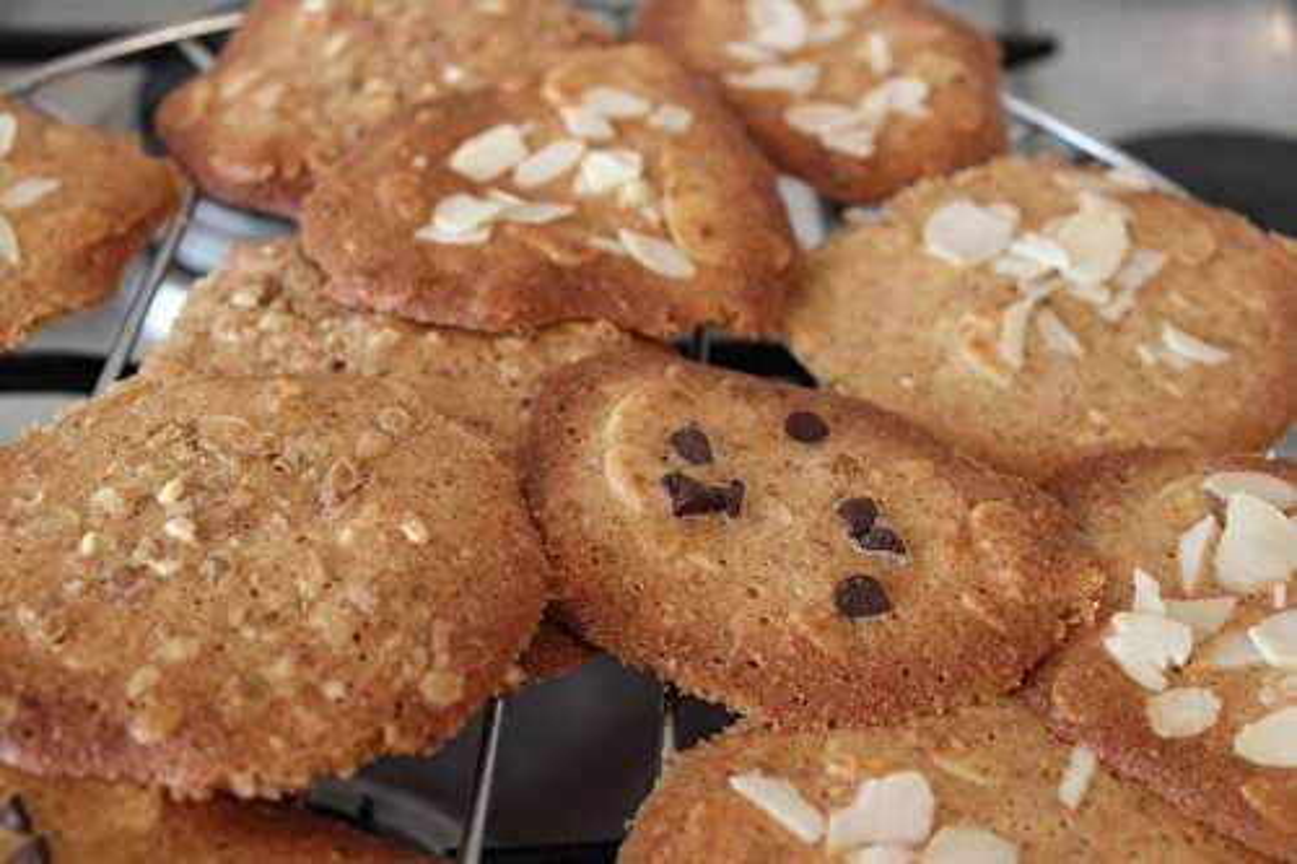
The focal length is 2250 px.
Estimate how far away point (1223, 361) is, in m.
0.364
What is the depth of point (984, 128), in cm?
41.2
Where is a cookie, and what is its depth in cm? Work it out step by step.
Pixel: (792, 546)
Opposite edges: (527, 463), (1077, 618)
Apparent size = √((1077 - 527)² + (618 - 463)²) = 571 px
Physical size ≈ 8.2 cm
Distance = focal length × physical size / apparent size = 2250 × 8.2 / 571 = 32.3 cm
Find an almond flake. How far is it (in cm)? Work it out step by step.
Pixel: (885, 813)
Opposite edges: (828, 836), (932, 795)
Apparent size = √((932 - 828)² + (836 - 795)²) = 112 px
Physical size ≈ 1.5 cm
Distance = focal length × physical size / apparent size = 2250 × 1.5 / 112 = 30.1 cm
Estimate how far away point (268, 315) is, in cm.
35.8
